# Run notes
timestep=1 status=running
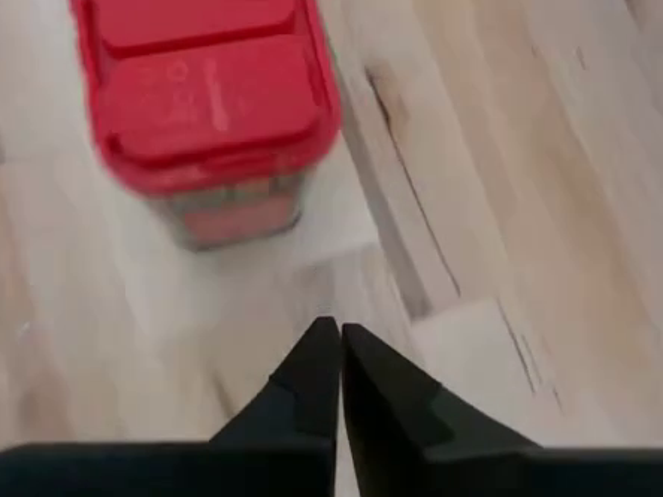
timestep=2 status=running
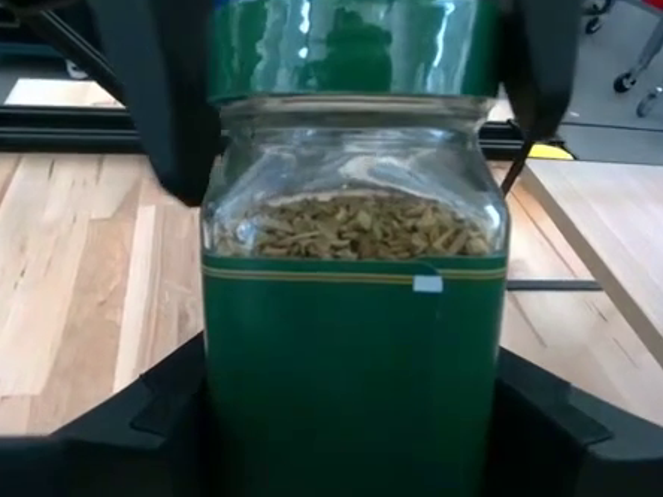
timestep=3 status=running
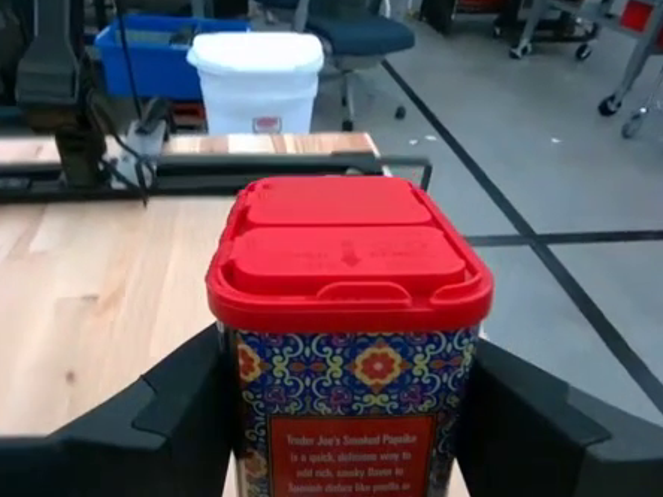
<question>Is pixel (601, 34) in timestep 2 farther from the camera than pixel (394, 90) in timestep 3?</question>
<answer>yes</answer>
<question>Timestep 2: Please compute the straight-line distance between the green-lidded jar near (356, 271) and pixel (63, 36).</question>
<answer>51 cm</answer>
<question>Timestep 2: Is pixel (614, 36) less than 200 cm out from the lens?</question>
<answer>no</answer>
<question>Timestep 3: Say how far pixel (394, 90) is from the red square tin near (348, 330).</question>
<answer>326 cm</answer>
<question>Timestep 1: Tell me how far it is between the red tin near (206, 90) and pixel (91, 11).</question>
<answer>3 cm</answer>
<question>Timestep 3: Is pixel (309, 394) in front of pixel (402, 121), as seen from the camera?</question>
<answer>yes</answer>
